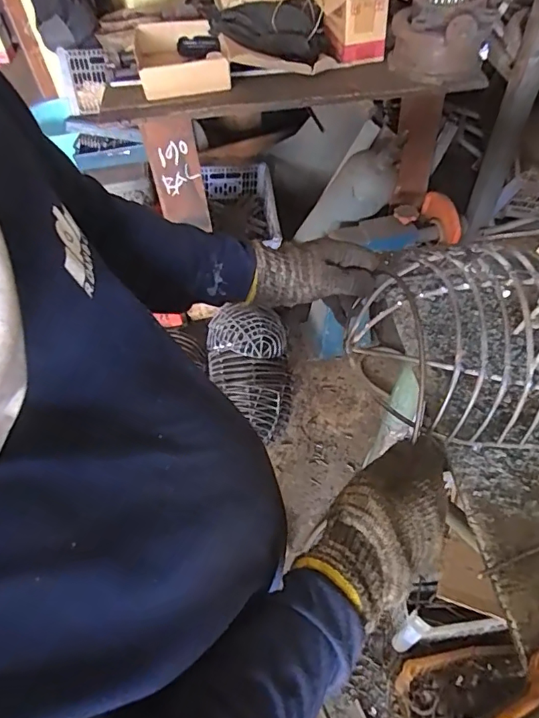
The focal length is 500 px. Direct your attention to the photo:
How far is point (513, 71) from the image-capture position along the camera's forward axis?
1.139 metres

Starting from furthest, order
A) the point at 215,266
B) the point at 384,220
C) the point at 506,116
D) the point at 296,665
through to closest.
the point at 384,220 > the point at 506,116 > the point at 215,266 > the point at 296,665

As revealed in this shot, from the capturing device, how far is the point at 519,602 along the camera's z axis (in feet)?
1.335

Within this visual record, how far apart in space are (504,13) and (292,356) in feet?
3.493

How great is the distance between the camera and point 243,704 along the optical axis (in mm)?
298

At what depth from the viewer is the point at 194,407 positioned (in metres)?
0.356

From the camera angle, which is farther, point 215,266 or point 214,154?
point 214,154

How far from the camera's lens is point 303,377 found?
1622 mm

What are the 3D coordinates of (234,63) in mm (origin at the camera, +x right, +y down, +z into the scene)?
(-82, -695, 1175)

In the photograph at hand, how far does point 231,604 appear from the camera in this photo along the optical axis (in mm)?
325

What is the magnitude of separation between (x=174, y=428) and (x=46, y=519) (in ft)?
0.403

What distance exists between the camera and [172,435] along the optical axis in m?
0.323

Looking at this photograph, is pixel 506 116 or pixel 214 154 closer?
pixel 506 116

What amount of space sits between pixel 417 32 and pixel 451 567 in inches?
45.35

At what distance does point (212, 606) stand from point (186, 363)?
169mm

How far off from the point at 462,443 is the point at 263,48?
1.160 metres

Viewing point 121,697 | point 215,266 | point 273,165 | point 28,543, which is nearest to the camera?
point 28,543

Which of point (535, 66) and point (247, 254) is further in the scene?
point (535, 66)

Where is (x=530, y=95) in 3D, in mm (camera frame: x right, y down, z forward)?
(598, -602, 1144)

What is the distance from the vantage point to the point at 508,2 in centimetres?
118.2

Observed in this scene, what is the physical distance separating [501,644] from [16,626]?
43.67 inches

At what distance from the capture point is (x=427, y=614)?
1.082 meters

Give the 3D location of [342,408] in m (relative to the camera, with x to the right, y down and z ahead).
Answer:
(0.225, 0.153, 1.546)
